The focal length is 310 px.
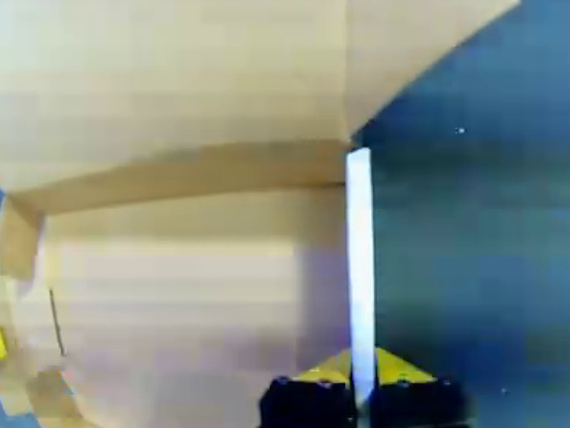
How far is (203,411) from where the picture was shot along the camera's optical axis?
0.400 feet

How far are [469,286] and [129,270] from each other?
15.6cm

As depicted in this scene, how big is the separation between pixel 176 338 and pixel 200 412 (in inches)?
1.53

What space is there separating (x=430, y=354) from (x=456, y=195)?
0.220ft

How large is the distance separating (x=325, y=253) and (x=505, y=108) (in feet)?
0.345

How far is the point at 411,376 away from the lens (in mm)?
70

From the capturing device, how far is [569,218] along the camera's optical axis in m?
0.093

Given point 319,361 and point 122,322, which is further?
point 122,322

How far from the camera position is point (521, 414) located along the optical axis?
88mm

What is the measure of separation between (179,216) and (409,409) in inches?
4.58

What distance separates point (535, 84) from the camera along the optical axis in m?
0.102

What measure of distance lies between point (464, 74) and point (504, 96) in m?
0.021

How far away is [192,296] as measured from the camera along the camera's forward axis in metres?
0.127

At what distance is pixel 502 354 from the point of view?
0.313 feet

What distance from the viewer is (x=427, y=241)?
0.109m

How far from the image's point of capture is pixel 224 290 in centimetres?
12.3

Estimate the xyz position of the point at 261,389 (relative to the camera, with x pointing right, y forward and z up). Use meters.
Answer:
(-0.014, 0.116, -0.075)

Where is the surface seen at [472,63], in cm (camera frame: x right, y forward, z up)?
(8.3, 11.1, 7.5)

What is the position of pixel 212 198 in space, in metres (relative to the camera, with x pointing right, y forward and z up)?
(-0.032, 0.130, 0.007)
